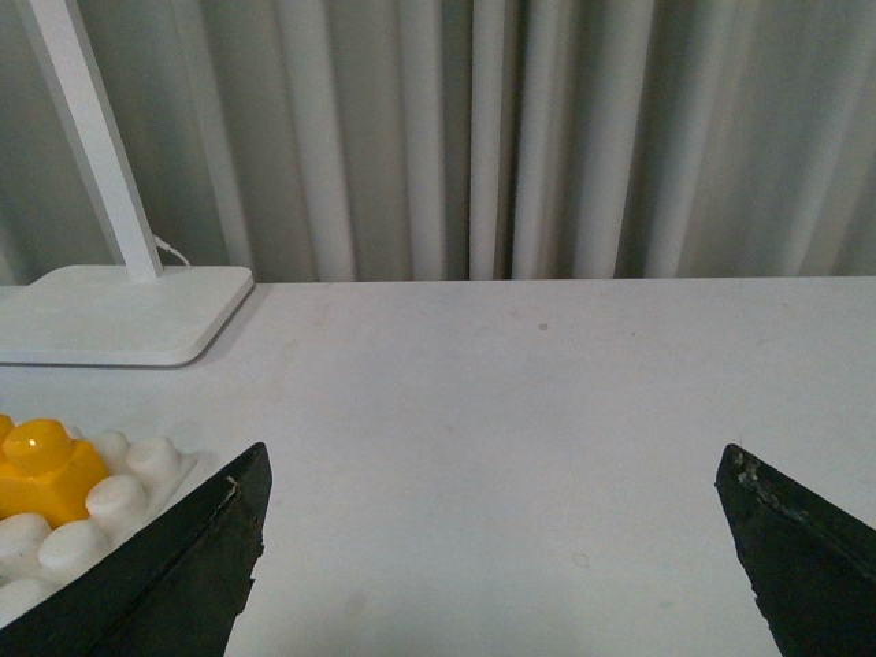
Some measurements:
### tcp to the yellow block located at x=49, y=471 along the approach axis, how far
The yellow block located at x=49, y=471: 12.8 cm.

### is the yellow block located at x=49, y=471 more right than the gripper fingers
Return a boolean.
False

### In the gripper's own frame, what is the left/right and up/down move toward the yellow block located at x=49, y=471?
It's 20.8 cm to the left and 13.0 cm down.

